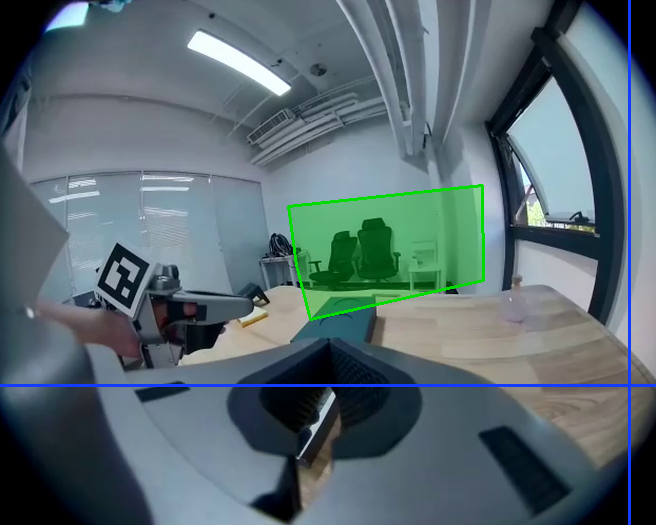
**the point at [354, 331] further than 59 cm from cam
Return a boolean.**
False

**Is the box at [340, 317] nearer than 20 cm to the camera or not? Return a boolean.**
False

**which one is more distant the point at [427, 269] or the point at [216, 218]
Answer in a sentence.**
It's the point at [216, 218].

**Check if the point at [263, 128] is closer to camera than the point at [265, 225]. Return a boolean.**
True

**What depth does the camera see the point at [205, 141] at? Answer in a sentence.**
That's 193 cm.

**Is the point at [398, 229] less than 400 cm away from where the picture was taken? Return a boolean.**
True

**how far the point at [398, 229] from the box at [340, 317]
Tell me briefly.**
225 cm

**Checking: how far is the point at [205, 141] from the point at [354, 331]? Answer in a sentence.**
I'd say 350 cm.

